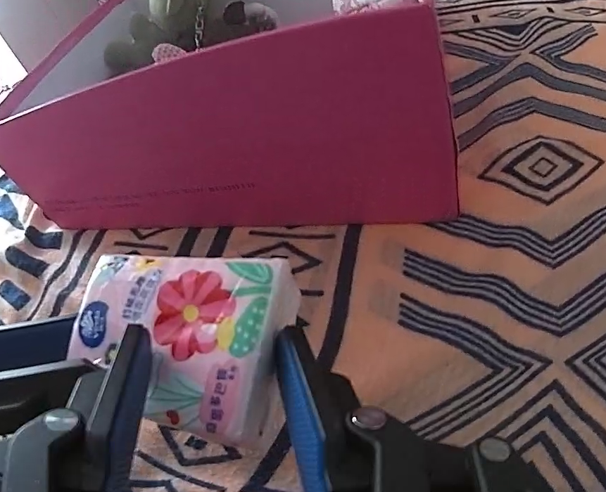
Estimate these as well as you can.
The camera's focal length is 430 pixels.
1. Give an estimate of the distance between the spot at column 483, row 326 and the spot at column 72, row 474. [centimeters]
15.1
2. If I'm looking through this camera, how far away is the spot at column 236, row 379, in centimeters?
11.2
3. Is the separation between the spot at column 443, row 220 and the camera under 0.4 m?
yes
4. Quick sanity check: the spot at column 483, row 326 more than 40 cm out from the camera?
no
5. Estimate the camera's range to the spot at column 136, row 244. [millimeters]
262
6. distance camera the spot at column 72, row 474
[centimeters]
6.2
